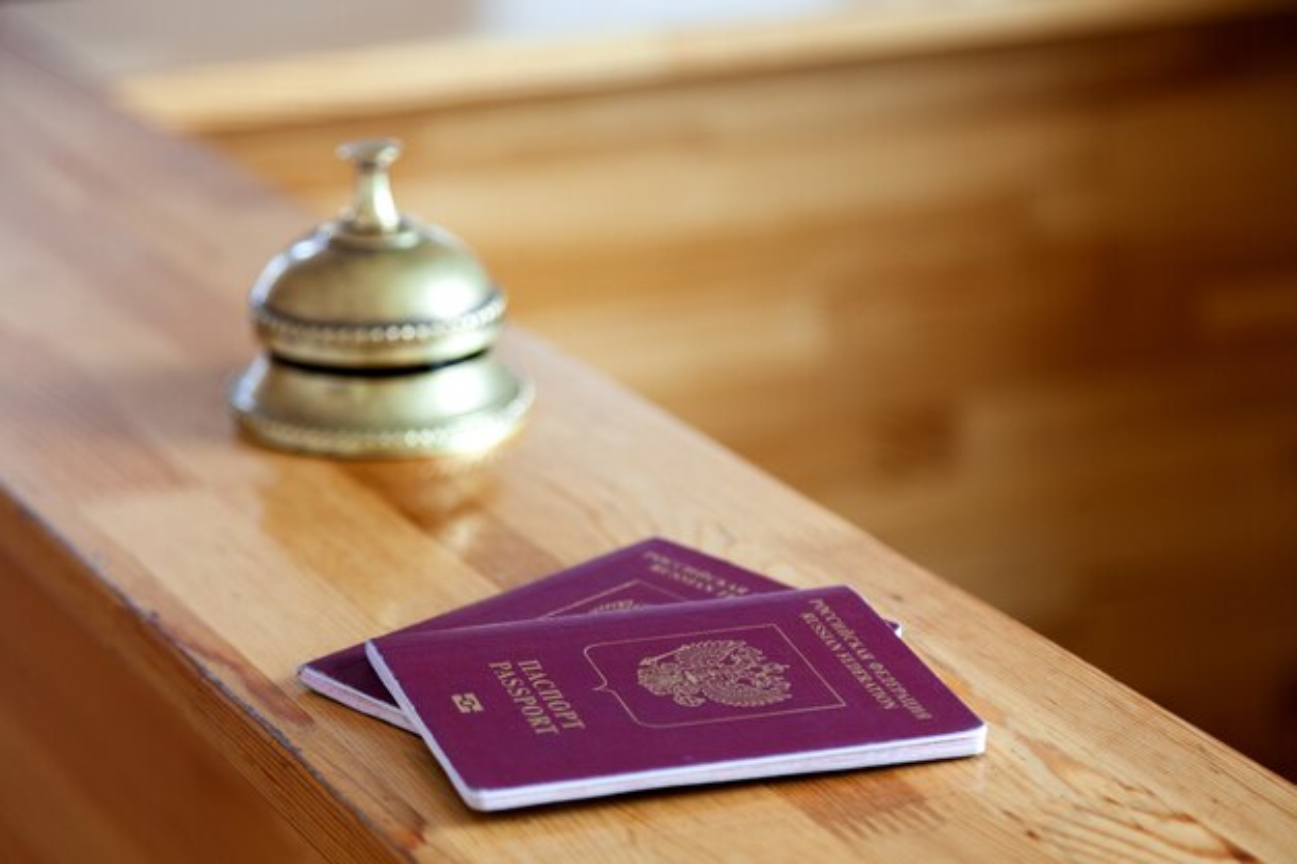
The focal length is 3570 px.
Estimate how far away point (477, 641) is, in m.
0.863
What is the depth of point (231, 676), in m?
0.879
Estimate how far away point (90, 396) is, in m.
1.061
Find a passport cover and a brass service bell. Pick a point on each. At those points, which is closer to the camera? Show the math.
Passport cover: pixel (670, 699), depth: about 83.9 cm
Brass service bell: pixel (380, 338), depth: about 99.9 cm
Compare the depths: 83.9 < 99.9
Closer to the camera: passport cover
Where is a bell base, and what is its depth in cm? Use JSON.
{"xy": [382, 411], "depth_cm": 101.4}
